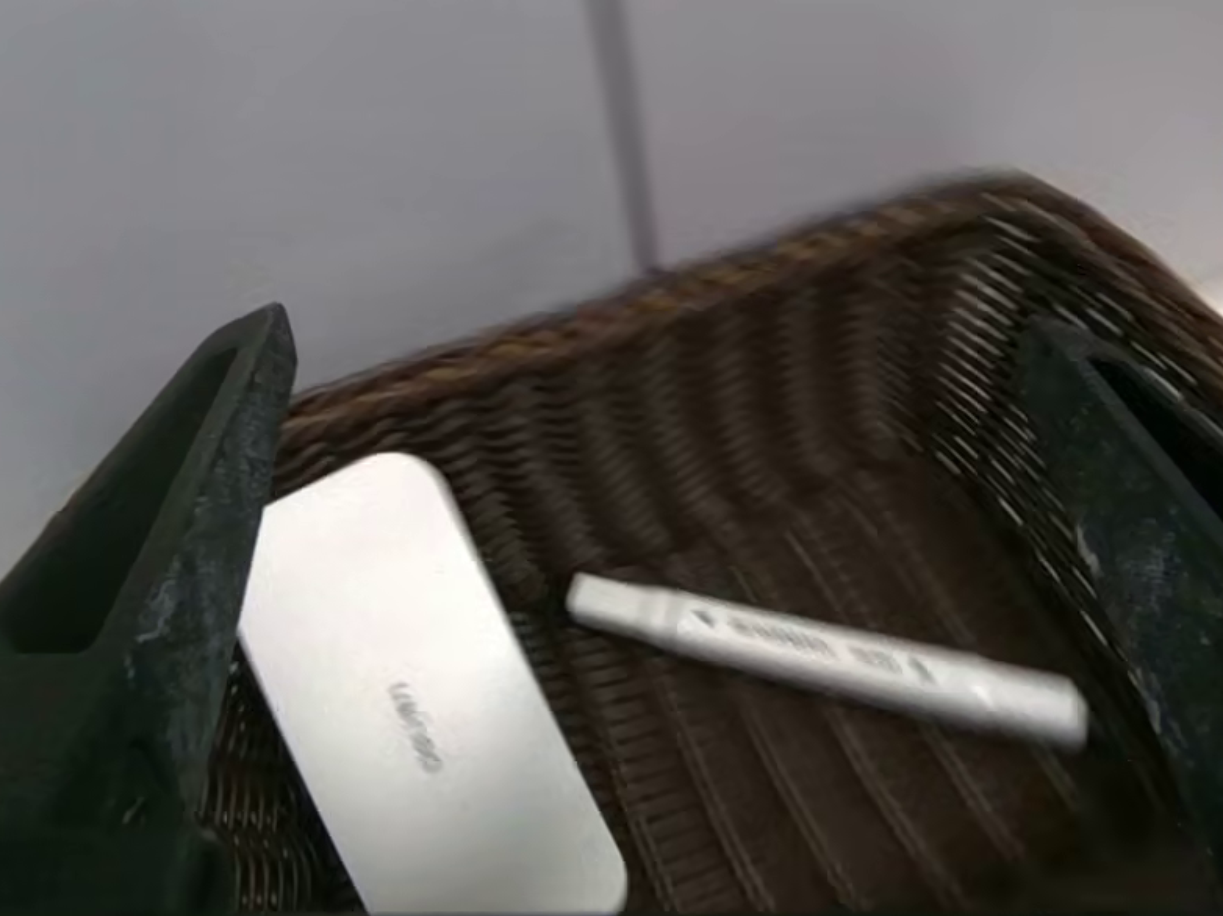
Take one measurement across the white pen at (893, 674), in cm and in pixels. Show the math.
Physical size ≈ 14.6 cm
Endpoints: (567, 604), (1089, 717)
Size in the image = √((1089 - 567)² + (717 - 604)²) = 534 px
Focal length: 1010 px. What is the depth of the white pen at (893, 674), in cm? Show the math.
Distance from the camera = focal length × physical size / size in the image = 1010 × 14.6 / 534 = 27.6 cm
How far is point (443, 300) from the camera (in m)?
0.260
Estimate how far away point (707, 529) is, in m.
0.326
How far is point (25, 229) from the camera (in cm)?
21.0
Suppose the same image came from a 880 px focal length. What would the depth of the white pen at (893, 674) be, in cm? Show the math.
Distance from the camera = focal length × physical size / size in the image = 880 × 14.6 / 534 = 24.1 cm
